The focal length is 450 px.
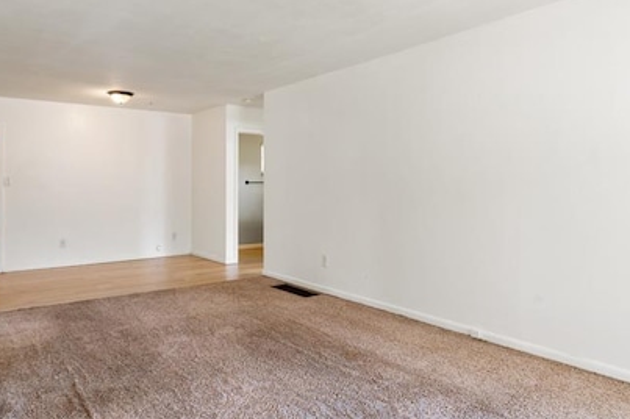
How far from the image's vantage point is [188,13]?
2860 mm

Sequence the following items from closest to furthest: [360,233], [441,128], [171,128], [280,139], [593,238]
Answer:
[593,238] < [441,128] < [360,233] < [280,139] < [171,128]

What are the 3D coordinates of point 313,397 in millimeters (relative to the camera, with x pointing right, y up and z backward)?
(-26, -1004, -2511)

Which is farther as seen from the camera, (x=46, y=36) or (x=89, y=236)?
(x=89, y=236)

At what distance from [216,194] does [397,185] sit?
3.34 m

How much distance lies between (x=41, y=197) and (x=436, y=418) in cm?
564

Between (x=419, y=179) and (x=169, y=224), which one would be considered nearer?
(x=419, y=179)

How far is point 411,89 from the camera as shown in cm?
394

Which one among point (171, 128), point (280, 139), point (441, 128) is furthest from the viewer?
point (171, 128)

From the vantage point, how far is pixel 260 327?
3642mm

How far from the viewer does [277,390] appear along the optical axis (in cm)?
257

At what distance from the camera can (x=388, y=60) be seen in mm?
4103

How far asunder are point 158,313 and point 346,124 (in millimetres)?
2540

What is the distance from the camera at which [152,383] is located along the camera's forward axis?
2.54 meters

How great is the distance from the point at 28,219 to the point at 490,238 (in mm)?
5576

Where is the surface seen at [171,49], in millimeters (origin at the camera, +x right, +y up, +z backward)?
(-1237, 1376, -3617)

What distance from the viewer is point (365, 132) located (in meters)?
4.36

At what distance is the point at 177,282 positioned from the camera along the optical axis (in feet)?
17.1

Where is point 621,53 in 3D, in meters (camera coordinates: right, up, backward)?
(1.79, 0.93, -2.85)

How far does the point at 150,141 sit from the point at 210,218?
5.07ft

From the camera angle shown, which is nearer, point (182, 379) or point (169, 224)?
point (182, 379)

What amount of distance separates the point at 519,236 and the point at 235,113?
432cm

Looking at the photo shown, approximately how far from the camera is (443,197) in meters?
3.78
